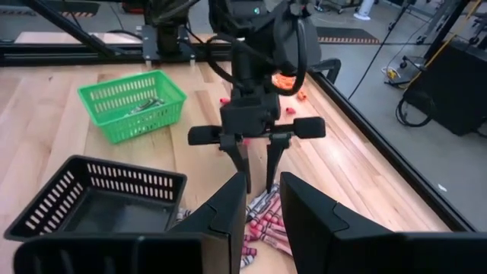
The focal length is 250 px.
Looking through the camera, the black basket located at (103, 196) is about 34 cm away.
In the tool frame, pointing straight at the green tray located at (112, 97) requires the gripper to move down.
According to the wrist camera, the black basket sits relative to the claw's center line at 14 cm down.
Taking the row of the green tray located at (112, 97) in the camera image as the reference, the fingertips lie below it.
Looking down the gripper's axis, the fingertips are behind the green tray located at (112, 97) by 36 cm.
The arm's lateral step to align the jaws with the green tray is 25 cm left.
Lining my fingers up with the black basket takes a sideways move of 20 cm left.
